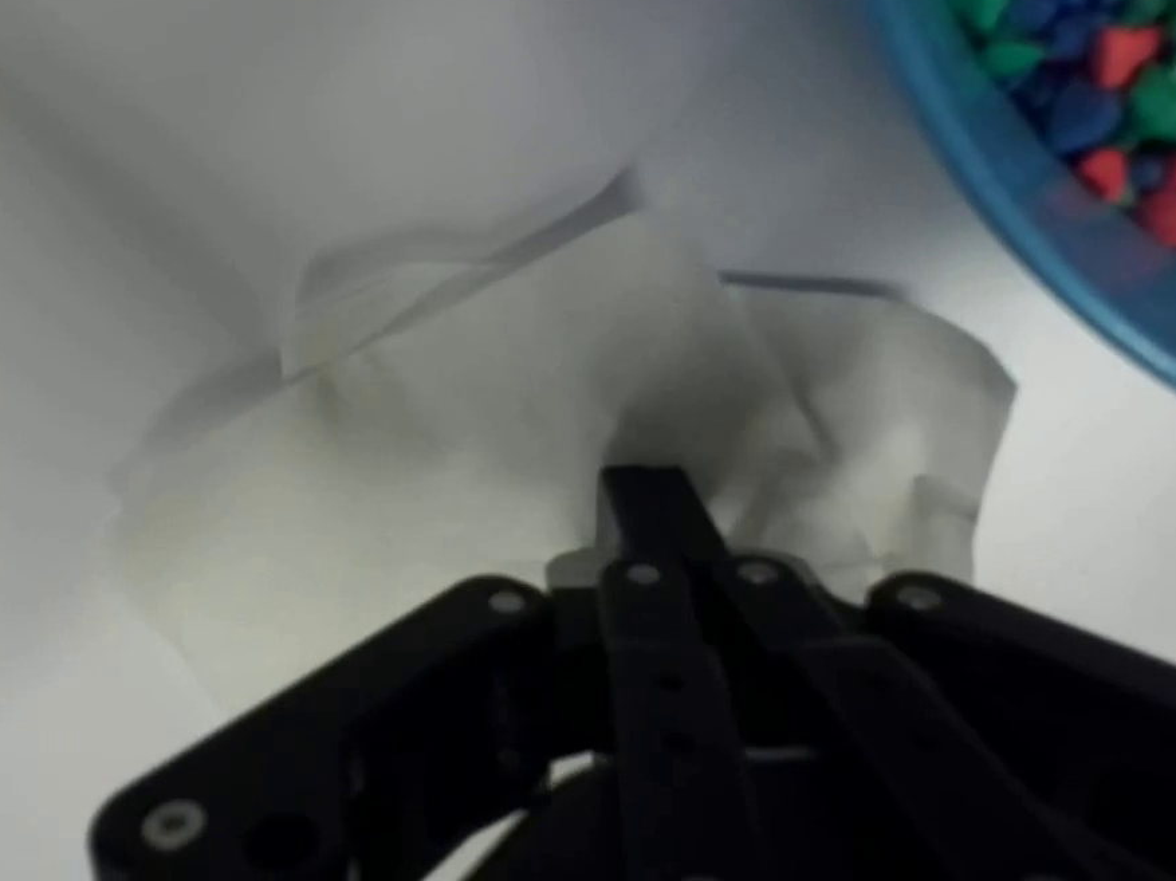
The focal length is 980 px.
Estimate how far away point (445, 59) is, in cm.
15.5
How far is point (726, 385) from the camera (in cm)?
16.2
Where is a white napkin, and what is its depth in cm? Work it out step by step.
Location: (397, 480)
Edges: (122, 520), (992, 359)
Apparent size = √((992 − 122)² + (520 − 359)²) = 885 px
Real size ≈ 15.7 cm
Distance = focal length × real size ÷ apparent size = 980 × 15.7 ÷ 885 = 17.4 cm
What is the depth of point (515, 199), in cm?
16.1
